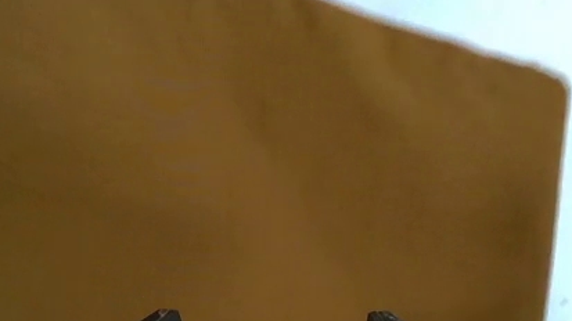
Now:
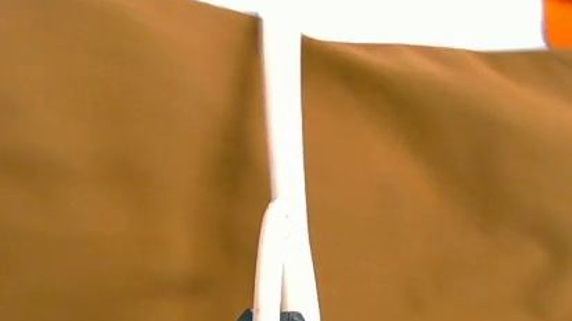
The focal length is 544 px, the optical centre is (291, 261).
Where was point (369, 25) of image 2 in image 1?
out of view
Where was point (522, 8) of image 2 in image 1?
out of view
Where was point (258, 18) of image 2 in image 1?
out of view
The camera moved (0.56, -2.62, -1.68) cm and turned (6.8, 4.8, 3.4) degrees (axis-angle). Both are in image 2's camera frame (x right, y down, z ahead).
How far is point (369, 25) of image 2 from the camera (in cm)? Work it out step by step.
In image 1: out of view, so can't triangulate
Estimated depth ≈ 35.1 cm
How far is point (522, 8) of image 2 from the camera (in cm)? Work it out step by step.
In image 1: out of view, so can't triangulate
Estimated depth ≈ 43.6 cm
